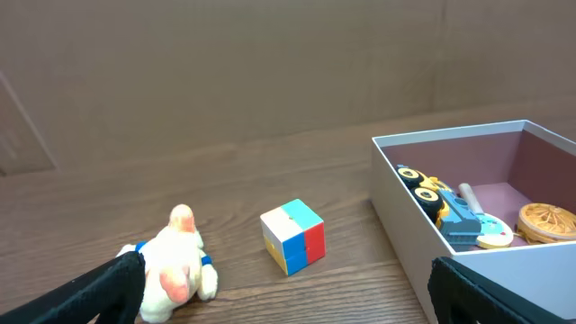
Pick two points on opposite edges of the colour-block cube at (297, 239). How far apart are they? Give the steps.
True span ≈ 6.5 cm
Endpoints: (281, 207), (309, 263)
Span in pixels = √((309 - 281)² + (263 - 207)²) = 63 px
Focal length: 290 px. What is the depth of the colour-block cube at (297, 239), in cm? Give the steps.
Depth = focal length × true span / span in pixels = 290 × 6.5 / 63 = 29.9 cm
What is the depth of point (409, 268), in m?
0.27
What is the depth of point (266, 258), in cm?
32.1
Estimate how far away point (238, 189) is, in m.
0.45
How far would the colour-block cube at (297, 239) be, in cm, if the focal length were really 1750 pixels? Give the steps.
Depth = focal length × true span / span in pixels = 1750 × 6.5 / 63 = 180.6 cm
